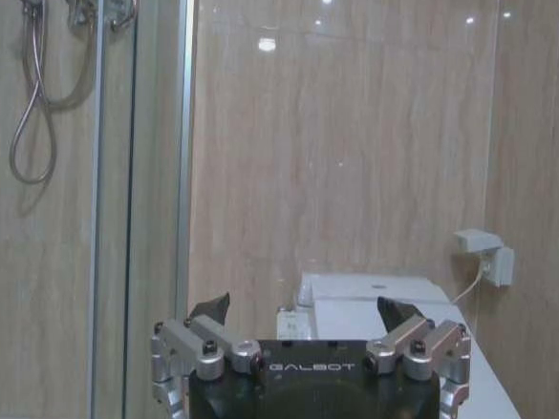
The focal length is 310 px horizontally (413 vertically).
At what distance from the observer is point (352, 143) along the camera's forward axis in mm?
1018

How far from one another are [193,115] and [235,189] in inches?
8.74

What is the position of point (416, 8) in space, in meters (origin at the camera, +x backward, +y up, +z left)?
(-1.028, 0.514, -0.465)

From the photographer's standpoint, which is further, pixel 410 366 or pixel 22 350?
pixel 22 350

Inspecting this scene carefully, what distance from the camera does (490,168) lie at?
3.424 ft

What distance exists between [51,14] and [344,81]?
93.2 centimetres

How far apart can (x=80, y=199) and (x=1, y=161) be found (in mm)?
242

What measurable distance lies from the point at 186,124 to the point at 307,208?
425 mm

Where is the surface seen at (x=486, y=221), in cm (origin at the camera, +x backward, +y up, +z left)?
(-104.2, -3.2, -72.1)

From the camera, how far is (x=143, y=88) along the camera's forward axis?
0.991m

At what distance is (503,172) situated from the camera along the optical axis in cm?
101.1

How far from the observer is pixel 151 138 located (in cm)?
98.9

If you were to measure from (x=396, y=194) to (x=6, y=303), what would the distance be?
1.234 m

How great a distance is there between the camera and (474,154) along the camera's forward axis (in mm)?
1034

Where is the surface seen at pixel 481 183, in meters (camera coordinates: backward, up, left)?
(-1.037, 0.067, -0.697)

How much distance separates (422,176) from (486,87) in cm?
32.9

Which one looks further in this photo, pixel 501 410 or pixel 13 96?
pixel 13 96

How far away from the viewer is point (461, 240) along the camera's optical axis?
3.355 feet

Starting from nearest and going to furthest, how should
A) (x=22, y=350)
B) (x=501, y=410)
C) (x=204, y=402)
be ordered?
(x=204, y=402) → (x=501, y=410) → (x=22, y=350)

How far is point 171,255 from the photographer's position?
3.221ft

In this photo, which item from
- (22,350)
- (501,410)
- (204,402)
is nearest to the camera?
(204,402)

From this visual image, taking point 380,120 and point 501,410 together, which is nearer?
point 501,410

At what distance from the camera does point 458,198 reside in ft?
3.394
